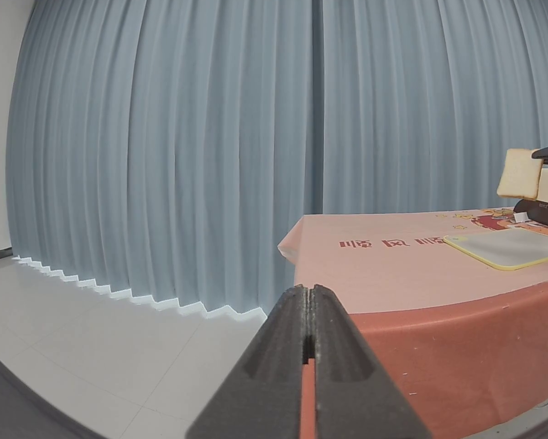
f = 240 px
Am I right that point x=122, y=285 is closer to the camera than point x=303, y=44, or not? Yes or no?
No.

What's the distance to point x=362, y=49 from the camera position? (Unit: m) A rough figure will do.
Around 1.05 m.

Can you tell how far point x=371, y=155 is from the camera? (Unit: m) A rough figure will do.
Around 1.19 m.

Estimate depth: point x=149, y=300. (Unit: m) A rough figure will do.
Around 1.60 m.

How much distance lies between point x=122, y=285 and point x=303, y=44, point to point? (Unit: m) A rough figure will do.
Around 2.01 m.

checking depth order, point x=343, y=78 or point x=167, y=288 nearer the camera?
Point x=343, y=78.

